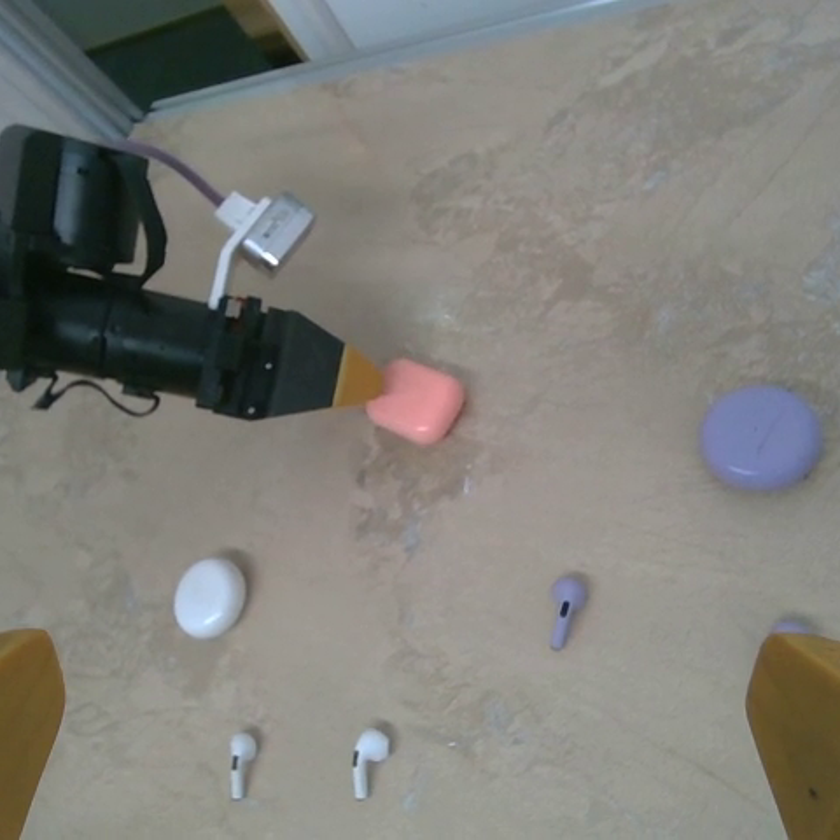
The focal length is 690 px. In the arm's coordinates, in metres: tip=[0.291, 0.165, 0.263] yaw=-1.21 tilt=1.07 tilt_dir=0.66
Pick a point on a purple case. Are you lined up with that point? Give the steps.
Purple case: at (762, 436)
Where the gripper would land if lowered straight down: (696, 772)
Error right in the image ≈ 0.059 m
Error up in the image ≈ 0.128 m
Image right, in the arm's axes = (cos(yaw), sin(yaw)) = (cos(-1.21), sin(-1.21)) = (0.353, -0.936)
Image up, in the arm's axes = (-sin(yaw), cos(yaw)) = (0.936, 0.353)
Move = error right * image right + error up * image up = 0.059 * (0.353, -0.936) + 0.128 * (0.936, 0.353) = (0.141, -0.010) m
New position = tip + move = (0.291, 0.165) + (0.141, -0.010) = (0.432, 0.155) m
Length of the move = sqrt(0.141^2 + (-0.010)^2) = 0.141 m
Lined up (within 0.02 m)? 0.141 >= 0.02, so no
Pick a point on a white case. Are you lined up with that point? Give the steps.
White case: at (212, 597)
Where the gripper would land if lowered straight down: (696, 772)
Error right in the image ≈ -0.257 m
Error up in the image ≈ 0.104 m
Image right, in the arm's axes = (cos(yaw), sin(yaw)) = (cos(-1.21), sin(-1.21)) = (0.353, -0.936)
Image up, in the arm's axes = (-sin(yaw), cos(yaw)) = (0.936, 0.353)
Move = error right * image right + error up * image up = -0.257 * (0.353, -0.936) + 0.104 * (0.936, 0.353) = (0.007, 0.277) m
New position = tip + move = (0.291, 0.165) + (0.007, 0.277) = (0.298, 0.442) m
Length of the move = sqrt(0.007^2 + 0.277^2) = 0.277 m
Lined up (within 0.02 m)? 0.277 >= 0.02, so no
